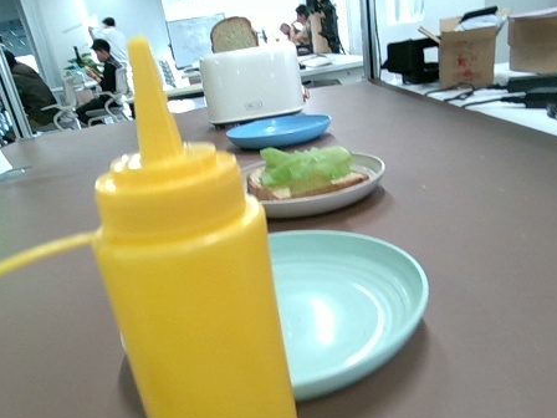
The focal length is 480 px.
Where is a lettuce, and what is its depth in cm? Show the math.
Position in the image: (302, 171)
Opposite edges: (265, 170), (350, 169)
Size in the image = sqrt((350 - 265)^2 + (170 - 169)^2) = 85 px
True size ≈ 9.7 cm
Depth = focal length * true size / size in the image = 480 * 9.7 / 85 = 54.8 cm
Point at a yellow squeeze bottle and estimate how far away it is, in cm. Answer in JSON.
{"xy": [183, 255], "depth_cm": 11.3}
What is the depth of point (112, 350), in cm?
32.9
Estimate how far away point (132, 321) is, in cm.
12.5
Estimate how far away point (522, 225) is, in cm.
41.5
